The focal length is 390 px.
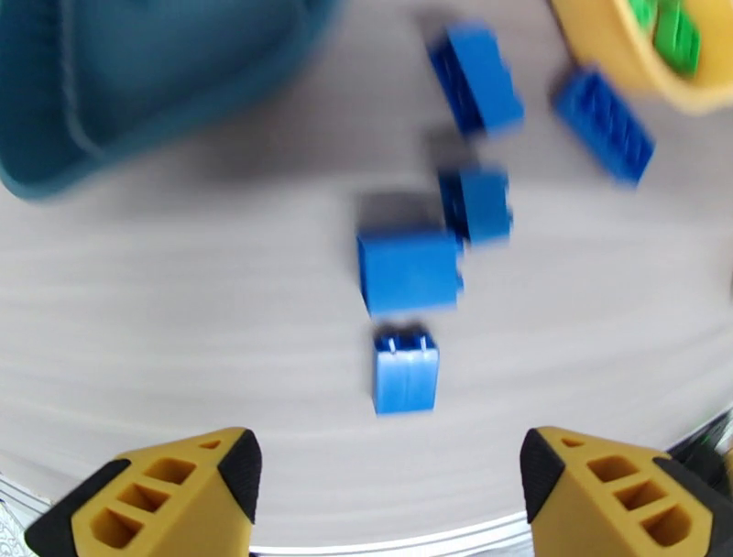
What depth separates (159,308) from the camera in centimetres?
17.2

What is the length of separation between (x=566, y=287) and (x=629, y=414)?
0.528ft

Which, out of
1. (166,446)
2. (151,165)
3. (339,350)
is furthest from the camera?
(339,350)

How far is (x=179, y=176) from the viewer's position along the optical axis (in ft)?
0.52

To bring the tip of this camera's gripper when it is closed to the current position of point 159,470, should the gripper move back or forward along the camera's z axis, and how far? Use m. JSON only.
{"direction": "back", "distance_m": 0.025}

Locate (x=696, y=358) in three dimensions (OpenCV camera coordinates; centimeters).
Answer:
(31.2, 8.3, 26.2)

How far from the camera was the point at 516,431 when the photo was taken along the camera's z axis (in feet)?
0.76

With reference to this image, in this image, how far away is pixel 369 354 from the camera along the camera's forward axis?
0.647ft

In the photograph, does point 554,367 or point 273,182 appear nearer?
point 273,182

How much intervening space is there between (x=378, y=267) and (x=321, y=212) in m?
0.04

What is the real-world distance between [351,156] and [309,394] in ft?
0.41

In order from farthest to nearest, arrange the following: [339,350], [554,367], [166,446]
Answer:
[554,367]
[339,350]
[166,446]

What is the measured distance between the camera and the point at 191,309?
0.576 feet

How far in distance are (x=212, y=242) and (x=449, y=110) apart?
5.08 inches

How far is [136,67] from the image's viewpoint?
0.447ft

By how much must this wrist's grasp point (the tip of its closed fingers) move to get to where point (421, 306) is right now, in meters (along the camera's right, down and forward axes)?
(0.016, -0.035, 0.070)

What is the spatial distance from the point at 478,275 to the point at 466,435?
0.11 metres

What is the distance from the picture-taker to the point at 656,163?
0.20m

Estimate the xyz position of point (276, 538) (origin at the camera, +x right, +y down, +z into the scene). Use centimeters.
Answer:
(-7.6, 19.9, 22.7)

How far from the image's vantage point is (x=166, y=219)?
162 mm

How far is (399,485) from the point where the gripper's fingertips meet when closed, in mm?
166

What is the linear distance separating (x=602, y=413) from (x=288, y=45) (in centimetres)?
32.0

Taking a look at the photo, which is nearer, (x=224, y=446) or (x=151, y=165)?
(x=224, y=446)

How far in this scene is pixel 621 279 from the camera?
21.5 cm

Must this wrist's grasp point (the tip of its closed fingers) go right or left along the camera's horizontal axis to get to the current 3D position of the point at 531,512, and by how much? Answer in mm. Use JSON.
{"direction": "right", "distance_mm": 38}

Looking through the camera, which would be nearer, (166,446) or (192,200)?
(166,446)

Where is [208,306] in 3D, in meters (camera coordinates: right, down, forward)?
(-0.083, 0.016, 0.177)
